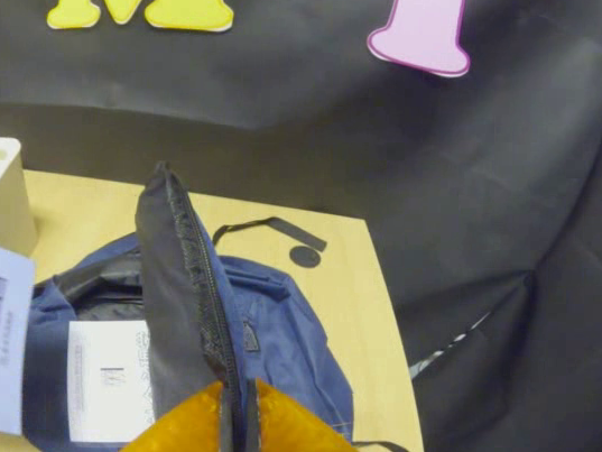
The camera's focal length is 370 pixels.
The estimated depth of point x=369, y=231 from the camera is 76.2 centimetres.
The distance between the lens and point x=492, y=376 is 78.0 centimetres.
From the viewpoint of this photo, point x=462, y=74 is 50.2 centimetres away.
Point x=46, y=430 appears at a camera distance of 25.9 centimetres.
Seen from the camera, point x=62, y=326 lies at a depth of 36.4 centimetres.
